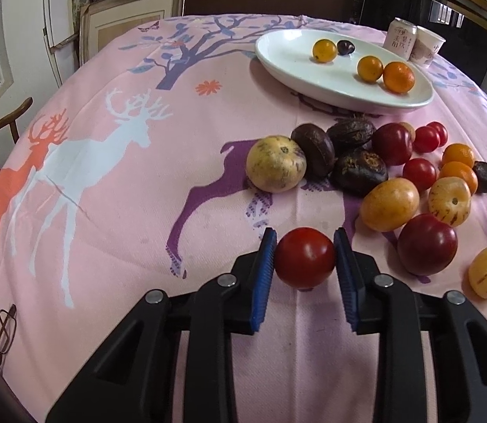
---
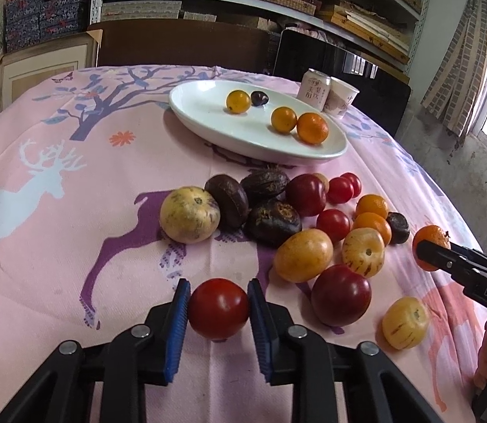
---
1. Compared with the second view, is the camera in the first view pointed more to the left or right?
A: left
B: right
A: left
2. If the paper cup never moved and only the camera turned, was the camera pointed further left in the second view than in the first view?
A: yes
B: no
B: no
